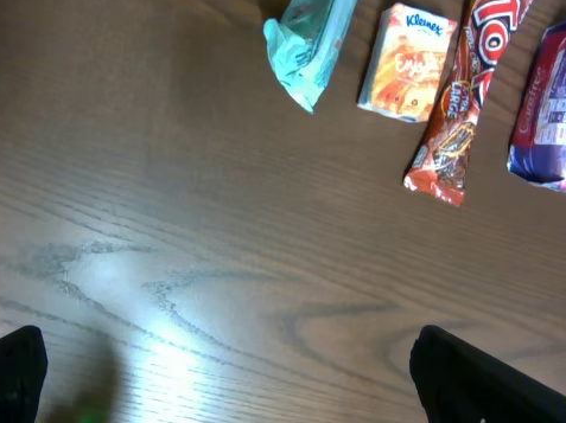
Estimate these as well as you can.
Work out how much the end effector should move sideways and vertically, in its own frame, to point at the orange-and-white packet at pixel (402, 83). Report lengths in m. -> Right: 0.128 m, up: 0.032 m
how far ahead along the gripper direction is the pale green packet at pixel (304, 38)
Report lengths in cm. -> 21.7 cm
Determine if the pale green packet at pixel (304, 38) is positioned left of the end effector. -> No
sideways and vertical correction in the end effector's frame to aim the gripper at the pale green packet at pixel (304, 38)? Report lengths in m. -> Right: 0.052 m, up: 0.063 m
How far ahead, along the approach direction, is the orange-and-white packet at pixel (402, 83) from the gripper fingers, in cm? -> 22.3 cm
